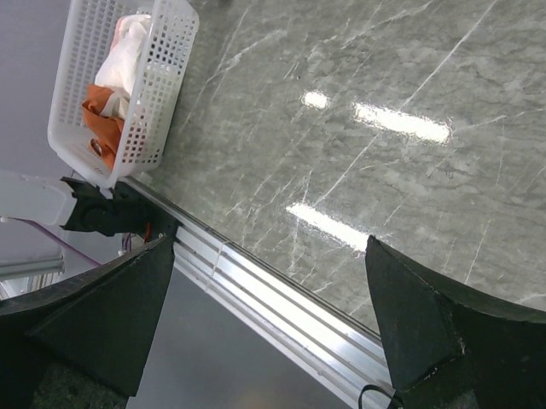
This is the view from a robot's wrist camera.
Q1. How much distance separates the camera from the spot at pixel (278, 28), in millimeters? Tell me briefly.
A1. The distance between the lens and the spot at pixel (278, 28) is 470 mm.

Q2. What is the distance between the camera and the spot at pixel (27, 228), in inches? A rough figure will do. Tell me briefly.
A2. The spot at pixel (27, 228) is at a depth of 30 in.

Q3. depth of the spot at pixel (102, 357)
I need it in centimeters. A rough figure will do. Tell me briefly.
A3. Along the camera's viewing axis, the spot at pixel (102, 357) is 9 cm out.

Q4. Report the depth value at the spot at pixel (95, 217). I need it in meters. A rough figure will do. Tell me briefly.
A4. The distance between the lens and the spot at pixel (95, 217) is 0.53 m.

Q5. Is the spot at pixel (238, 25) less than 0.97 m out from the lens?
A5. yes

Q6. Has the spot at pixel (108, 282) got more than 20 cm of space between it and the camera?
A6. no

